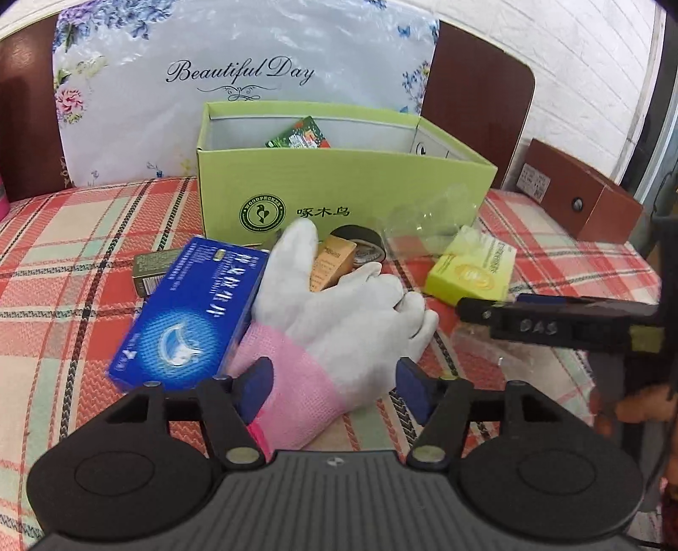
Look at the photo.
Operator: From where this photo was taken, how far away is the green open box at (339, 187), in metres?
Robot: 0.239 m
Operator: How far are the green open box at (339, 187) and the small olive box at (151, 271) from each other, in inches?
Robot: 6.1 in
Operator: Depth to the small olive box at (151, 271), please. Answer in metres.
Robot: 0.189 m
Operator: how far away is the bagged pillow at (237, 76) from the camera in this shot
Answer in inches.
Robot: 11.4 in
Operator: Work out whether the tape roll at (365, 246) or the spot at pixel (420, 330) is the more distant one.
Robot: The tape roll at (365, 246)
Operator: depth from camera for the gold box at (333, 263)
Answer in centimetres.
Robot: 21.2 cm
